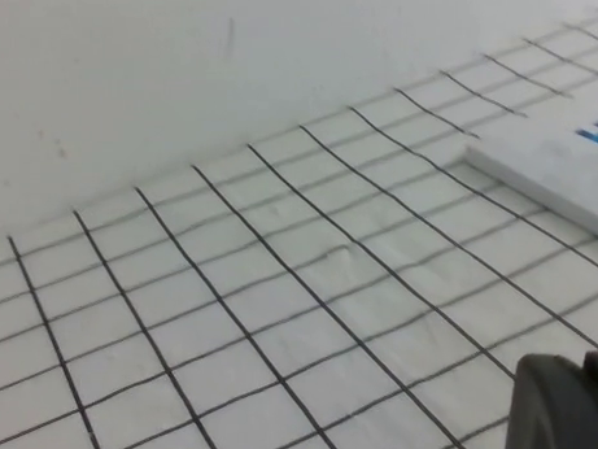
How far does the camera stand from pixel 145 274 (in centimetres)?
50.1

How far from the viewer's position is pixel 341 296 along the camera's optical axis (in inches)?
18.10

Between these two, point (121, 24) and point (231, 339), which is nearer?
point (231, 339)

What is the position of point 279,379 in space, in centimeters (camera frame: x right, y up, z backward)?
(-1.0, -8.1, -40.9)

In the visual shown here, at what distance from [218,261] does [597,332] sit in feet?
0.746

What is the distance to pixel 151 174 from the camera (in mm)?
591

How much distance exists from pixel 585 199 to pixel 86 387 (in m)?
0.317

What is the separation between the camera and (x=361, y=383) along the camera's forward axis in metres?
0.400

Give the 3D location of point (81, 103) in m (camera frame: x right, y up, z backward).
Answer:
(-0.152, 0.085, -0.535)

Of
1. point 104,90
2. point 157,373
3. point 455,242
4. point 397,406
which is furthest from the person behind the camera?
point 104,90

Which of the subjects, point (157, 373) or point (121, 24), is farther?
point (121, 24)

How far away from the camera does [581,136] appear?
54.7 centimetres

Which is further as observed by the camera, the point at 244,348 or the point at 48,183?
the point at 48,183

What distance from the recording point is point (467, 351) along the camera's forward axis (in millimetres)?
410

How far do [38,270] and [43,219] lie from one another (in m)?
0.056

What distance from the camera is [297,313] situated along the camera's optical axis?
1.482ft

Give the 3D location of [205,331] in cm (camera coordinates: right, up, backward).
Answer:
(-5.4, -6.2, -44.8)

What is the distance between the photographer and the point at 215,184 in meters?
0.585

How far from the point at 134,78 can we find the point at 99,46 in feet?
0.115

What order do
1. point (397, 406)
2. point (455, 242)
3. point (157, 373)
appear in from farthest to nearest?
point (455, 242)
point (157, 373)
point (397, 406)

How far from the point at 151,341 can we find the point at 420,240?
17.9 centimetres

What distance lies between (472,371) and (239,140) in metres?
0.294

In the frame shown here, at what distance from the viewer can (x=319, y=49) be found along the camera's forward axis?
61.9 centimetres
